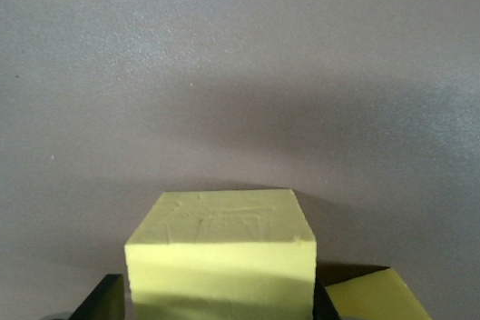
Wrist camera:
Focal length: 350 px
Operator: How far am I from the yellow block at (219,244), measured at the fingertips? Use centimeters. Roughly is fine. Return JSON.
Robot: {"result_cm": 6}
